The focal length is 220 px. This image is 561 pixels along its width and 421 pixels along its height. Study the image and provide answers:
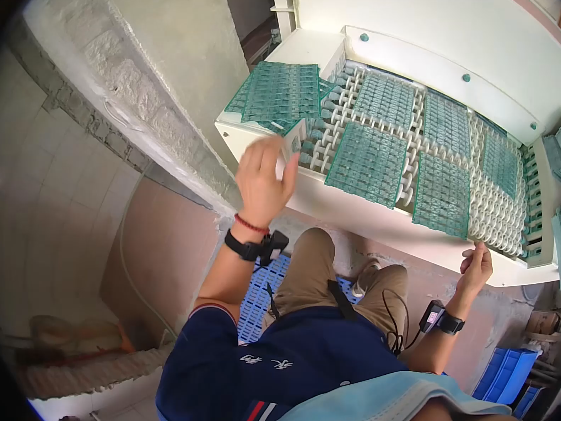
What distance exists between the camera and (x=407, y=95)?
1.494ft

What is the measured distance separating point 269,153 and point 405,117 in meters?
0.382

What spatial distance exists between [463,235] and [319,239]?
0.463 meters

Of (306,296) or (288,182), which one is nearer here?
(288,182)

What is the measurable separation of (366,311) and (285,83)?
0.594m

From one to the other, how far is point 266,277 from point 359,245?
796 mm

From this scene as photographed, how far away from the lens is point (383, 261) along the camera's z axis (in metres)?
1.188

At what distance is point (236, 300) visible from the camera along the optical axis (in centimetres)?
38.4

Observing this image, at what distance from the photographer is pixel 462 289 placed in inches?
11.43

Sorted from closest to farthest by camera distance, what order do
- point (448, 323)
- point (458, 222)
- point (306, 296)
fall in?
point (448, 323), point (458, 222), point (306, 296)

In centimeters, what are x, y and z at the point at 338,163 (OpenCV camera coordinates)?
(11.8, -9.6, 42.5)

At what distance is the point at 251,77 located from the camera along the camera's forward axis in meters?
0.411

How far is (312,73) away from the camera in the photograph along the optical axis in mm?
387

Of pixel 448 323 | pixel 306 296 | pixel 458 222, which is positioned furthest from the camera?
pixel 306 296

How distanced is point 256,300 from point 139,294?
132.5cm

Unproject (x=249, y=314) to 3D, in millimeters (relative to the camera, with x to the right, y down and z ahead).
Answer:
(-101, 322, 618)

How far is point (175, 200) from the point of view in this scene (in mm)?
1569

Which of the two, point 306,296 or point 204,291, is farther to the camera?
point 306,296

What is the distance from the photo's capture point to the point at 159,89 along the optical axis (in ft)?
1.491

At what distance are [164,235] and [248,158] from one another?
154.8 centimetres

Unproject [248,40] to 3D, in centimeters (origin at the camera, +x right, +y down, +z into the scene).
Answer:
(-42.5, -200.2, 200.0)

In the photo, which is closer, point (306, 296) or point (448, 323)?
point (448, 323)

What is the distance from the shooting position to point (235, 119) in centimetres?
38.2
